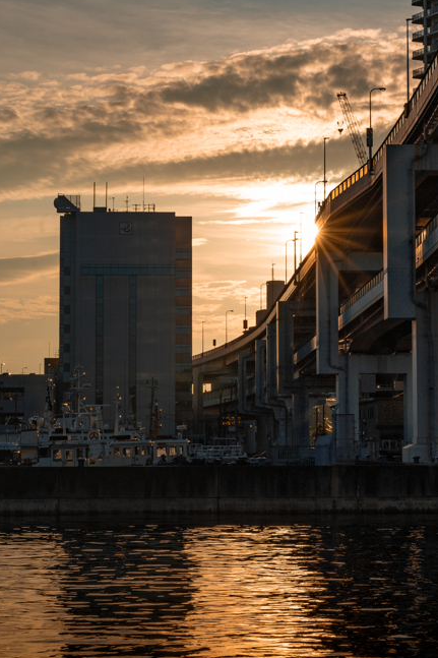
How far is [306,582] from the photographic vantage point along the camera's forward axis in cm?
2636

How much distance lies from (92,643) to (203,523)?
28734mm

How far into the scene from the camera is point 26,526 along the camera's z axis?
45.4m

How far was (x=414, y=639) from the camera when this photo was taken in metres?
18.1

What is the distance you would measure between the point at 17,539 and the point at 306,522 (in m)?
13.3

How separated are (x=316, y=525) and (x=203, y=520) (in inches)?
221

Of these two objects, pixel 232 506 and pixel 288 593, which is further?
pixel 232 506

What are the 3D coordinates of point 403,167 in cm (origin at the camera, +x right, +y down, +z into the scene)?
(1344, -1174, 7813)

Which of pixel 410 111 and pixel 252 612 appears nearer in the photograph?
pixel 252 612

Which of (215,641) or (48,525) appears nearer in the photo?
(215,641)

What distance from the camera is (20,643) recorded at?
58.9 feet

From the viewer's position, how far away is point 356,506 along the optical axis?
4889 cm

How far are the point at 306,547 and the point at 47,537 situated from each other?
998cm

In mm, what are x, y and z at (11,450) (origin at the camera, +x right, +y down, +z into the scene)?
(-13586, 7911, 72414)

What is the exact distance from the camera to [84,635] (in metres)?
18.6

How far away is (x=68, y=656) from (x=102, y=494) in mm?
32672

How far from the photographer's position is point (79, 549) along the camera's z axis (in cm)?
3484

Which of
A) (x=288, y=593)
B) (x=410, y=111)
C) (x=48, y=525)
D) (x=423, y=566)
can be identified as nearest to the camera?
(x=288, y=593)

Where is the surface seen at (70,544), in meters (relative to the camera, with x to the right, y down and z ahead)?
(-4.90, 7.12, 36.62)

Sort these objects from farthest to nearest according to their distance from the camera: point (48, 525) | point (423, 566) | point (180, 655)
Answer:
point (48, 525) > point (423, 566) > point (180, 655)

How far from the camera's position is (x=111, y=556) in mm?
32252

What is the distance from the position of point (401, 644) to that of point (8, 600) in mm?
9201

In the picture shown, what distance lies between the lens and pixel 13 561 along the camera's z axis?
31.2 metres
